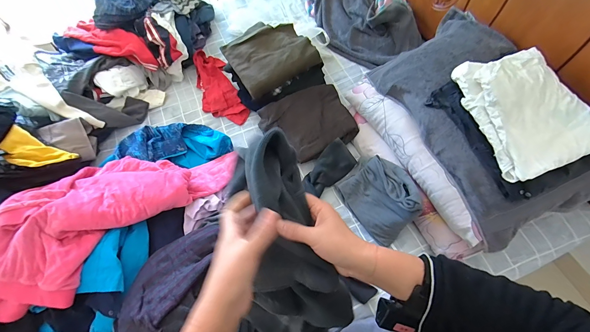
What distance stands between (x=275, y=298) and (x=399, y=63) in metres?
0.842

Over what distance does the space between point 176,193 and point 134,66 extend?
2.121ft

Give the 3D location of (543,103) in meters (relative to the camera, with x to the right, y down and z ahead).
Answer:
(0.609, -0.154, 0.675)

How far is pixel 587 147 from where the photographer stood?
2.068 feet

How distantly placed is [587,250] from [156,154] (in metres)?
1.554

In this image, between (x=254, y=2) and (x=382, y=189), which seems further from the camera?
(x=254, y=2)

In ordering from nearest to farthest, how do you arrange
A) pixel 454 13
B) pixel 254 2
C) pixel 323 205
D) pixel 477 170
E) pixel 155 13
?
pixel 323 205 → pixel 477 170 → pixel 454 13 → pixel 155 13 → pixel 254 2

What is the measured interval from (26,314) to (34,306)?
27 millimetres

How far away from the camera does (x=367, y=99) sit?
94.0 centimetres

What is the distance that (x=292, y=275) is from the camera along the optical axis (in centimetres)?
36.0

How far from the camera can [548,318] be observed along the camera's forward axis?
25.2 cm

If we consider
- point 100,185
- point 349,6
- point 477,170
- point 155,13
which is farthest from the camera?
point 349,6

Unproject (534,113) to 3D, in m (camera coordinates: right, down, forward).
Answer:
(0.578, -0.127, 0.664)

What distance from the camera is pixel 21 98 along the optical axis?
90.1 cm

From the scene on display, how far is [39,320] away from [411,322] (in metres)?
0.847

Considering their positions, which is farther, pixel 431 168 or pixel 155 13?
pixel 155 13

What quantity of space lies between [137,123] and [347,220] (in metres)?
0.887

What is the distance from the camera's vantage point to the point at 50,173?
0.780 m

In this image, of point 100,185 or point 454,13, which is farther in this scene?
point 454,13

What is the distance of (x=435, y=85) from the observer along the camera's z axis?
0.794 m

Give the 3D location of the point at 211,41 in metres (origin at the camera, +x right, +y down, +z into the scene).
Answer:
(-0.400, -0.594, 1.317)

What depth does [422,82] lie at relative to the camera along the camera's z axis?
0.827m

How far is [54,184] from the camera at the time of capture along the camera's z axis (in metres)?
0.770
